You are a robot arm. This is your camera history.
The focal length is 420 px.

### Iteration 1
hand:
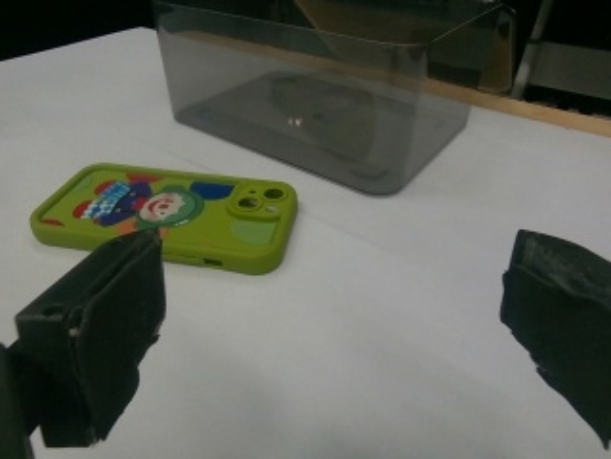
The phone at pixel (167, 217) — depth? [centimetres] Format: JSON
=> {"estimate_cm": 24.5}

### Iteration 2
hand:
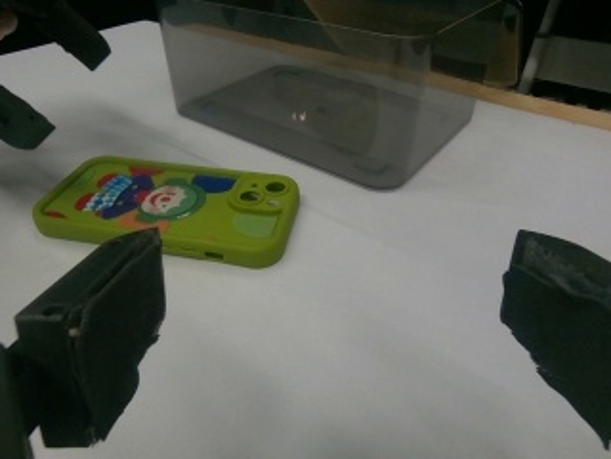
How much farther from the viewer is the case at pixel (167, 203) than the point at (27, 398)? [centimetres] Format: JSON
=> {"estimate_cm": 18.7}

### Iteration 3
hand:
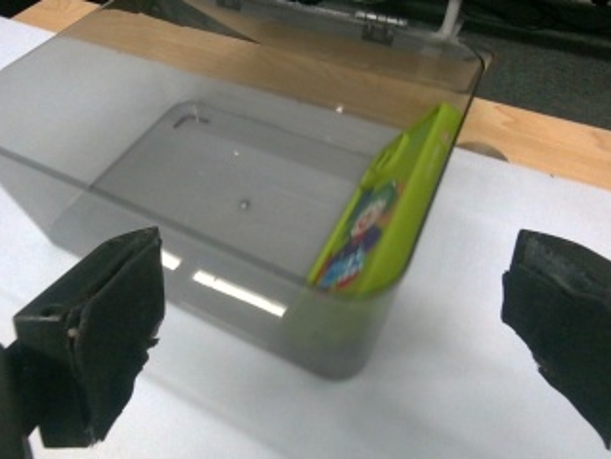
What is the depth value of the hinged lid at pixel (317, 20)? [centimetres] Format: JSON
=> {"estimate_cm": 25.7}
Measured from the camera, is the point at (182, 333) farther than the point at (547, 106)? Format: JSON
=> {"estimate": false}
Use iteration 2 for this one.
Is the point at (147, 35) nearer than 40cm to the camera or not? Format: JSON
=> {"estimate": false}
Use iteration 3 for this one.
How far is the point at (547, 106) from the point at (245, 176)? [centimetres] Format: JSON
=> {"estimate_cm": 122.8}
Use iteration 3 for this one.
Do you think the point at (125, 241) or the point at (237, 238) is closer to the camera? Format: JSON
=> {"estimate": "point at (125, 241)"}
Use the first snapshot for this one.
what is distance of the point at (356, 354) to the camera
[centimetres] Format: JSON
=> {"estimate_cm": 18.7}
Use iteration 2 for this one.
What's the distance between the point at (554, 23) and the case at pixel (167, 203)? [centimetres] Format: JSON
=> {"estimate_cm": 158.4}
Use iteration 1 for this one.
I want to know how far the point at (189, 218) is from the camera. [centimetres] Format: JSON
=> {"estimate_cm": 24.3}
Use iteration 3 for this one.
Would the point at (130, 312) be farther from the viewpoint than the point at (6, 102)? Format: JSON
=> {"estimate": false}
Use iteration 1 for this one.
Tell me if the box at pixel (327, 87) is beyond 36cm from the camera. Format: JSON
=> {"estimate": false}
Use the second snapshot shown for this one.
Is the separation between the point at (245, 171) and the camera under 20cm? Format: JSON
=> {"estimate": false}
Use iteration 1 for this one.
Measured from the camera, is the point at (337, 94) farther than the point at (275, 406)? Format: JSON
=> {"estimate": true}
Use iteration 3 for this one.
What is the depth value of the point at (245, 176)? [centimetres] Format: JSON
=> {"estimate_cm": 29.9}
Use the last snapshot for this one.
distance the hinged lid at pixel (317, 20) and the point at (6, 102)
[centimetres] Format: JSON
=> {"estimate_cm": 18.4}
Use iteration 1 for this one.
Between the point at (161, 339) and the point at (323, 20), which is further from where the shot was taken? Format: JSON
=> {"estimate": "point at (323, 20)"}
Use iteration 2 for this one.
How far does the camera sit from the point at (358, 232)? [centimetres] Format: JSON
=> {"estimate_cm": 24.9}
